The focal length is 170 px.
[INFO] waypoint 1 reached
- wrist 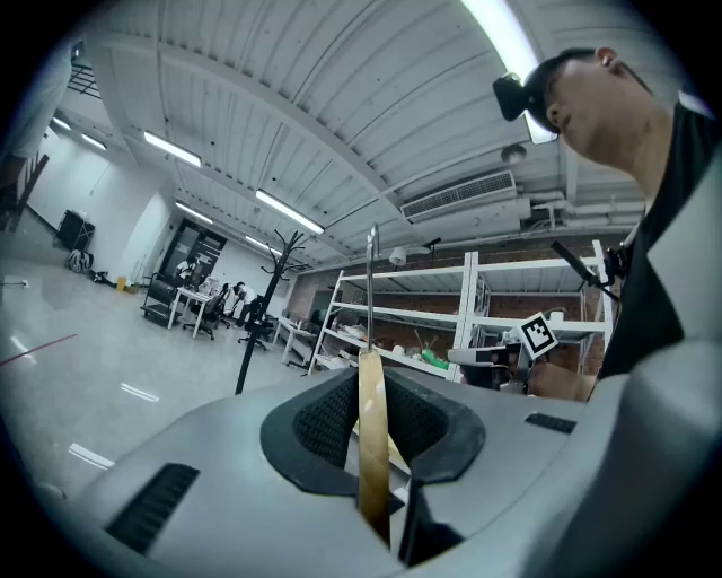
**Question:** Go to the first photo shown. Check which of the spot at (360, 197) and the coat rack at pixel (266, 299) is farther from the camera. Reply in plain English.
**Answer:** Of the spot at (360, 197) and the coat rack at pixel (266, 299), the one sitting further away is the spot at (360, 197).

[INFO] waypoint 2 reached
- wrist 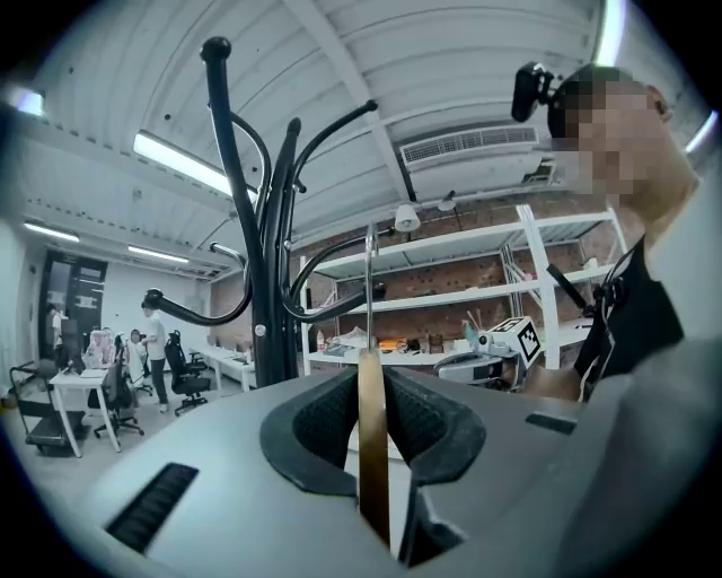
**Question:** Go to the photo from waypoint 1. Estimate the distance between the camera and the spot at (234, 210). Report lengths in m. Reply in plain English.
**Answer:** The distance from the camera to the spot at (234, 210) is 3.52 metres.

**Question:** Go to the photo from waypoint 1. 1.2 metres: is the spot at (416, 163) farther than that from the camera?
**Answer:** yes

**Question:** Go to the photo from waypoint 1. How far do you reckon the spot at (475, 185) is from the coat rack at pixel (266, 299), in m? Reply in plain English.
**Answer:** The actual distance between the spot at (475, 185) and the coat rack at pixel (266, 299) is close to 2.06 metres.

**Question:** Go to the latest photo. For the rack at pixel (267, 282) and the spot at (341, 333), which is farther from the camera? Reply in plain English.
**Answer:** Measured from the camera, the farther of the rack at pixel (267, 282) and the spot at (341, 333) is the spot at (341, 333).

